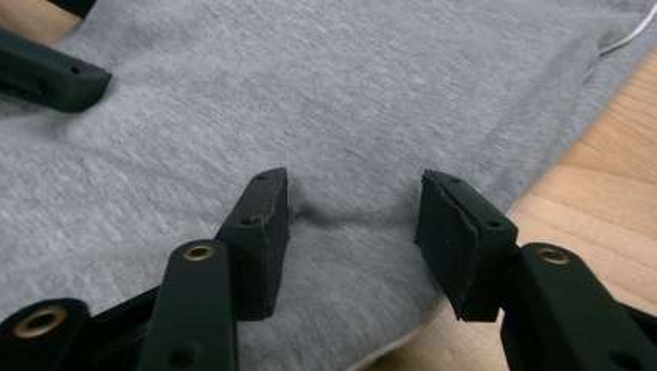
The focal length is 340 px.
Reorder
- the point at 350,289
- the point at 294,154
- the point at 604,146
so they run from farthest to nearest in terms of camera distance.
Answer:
the point at 604,146
the point at 294,154
the point at 350,289

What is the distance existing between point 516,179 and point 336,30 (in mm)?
86

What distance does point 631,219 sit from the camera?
11.7 centimetres

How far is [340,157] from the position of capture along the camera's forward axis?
0.108 meters

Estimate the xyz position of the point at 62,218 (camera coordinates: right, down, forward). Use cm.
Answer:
(-7.7, 1.0, 9.7)

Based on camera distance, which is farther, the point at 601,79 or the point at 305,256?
the point at 601,79

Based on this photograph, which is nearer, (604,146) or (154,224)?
(154,224)

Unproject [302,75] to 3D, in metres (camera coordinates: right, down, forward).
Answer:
(-0.010, -0.040, 0.123)

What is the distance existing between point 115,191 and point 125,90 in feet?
0.148

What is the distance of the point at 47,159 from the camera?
0.340 ft

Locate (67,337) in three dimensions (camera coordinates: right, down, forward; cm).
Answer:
(-4.0, 2.3, 5.1)

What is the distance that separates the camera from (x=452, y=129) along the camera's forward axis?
0.113m

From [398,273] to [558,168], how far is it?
0.081m

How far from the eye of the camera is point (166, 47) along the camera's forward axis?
0.438 feet

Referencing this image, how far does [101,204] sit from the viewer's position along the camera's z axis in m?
0.099

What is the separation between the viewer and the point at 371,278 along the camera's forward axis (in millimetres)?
90

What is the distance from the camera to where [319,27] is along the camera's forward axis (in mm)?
134

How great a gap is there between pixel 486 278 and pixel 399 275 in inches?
1.00

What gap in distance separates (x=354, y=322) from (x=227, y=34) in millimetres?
115

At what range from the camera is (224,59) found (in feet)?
0.417

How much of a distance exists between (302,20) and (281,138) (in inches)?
2.18

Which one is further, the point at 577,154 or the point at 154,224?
the point at 577,154

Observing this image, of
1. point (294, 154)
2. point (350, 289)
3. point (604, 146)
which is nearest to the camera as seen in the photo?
point (350, 289)
